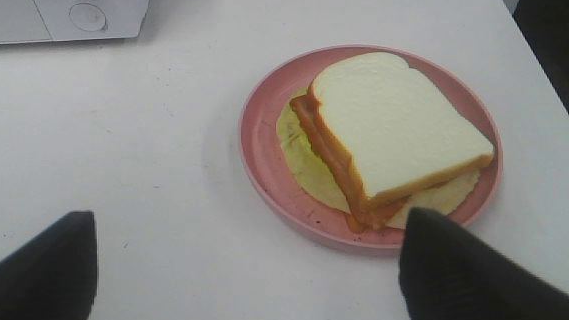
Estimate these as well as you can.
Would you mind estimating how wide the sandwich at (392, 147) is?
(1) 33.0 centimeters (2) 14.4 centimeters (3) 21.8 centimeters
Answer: (2) 14.4 centimeters
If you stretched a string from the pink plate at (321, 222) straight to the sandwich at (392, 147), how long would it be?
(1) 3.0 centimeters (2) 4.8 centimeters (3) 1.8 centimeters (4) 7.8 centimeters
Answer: (4) 7.8 centimeters
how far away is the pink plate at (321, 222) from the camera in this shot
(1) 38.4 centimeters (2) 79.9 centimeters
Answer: (1) 38.4 centimeters
